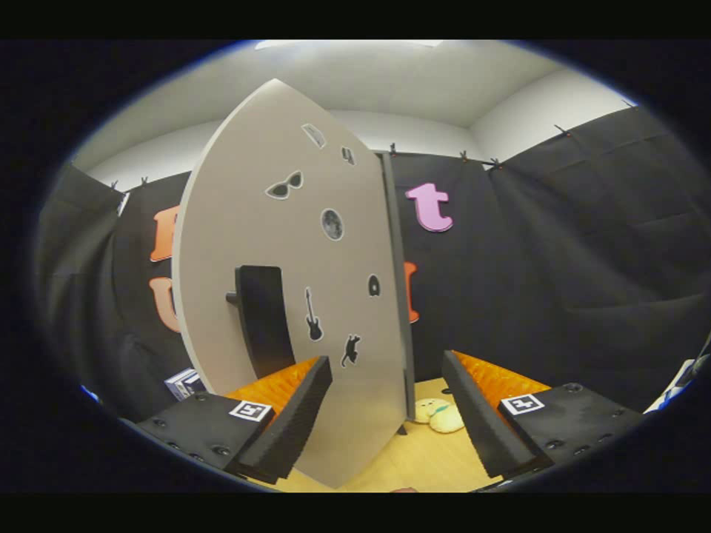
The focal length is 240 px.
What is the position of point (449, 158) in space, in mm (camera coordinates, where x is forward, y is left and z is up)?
(1122, -486, 679)

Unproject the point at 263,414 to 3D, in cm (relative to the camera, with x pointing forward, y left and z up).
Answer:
(7.1, 3.7, -6.3)

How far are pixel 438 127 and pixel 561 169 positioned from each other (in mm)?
2128

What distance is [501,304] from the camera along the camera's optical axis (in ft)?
3.159

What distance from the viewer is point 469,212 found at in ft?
3.448

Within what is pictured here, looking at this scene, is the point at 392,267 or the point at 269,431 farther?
the point at 392,267

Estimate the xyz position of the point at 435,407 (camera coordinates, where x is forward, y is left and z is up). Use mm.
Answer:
(675, -263, -564)

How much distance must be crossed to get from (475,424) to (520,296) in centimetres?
113.0

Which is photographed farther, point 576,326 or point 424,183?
point 424,183

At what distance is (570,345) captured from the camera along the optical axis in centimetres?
65.9

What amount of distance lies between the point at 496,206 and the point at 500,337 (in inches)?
29.77

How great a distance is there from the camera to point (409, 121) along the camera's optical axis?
223.3cm

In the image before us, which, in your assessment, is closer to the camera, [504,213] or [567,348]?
[567,348]

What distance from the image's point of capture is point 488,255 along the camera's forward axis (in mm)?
1007

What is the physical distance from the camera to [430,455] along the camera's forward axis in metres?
0.453

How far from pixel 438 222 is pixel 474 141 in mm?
2305

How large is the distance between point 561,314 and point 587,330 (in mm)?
156

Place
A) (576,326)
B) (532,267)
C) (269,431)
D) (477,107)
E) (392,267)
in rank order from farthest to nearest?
(477,107) > (532,267) > (576,326) > (392,267) > (269,431)

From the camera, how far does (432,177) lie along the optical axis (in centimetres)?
107.1

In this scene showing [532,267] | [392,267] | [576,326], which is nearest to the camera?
[392,267]

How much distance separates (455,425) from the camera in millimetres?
550

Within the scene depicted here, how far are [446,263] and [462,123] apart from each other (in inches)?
105.27

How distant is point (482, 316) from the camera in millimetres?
957
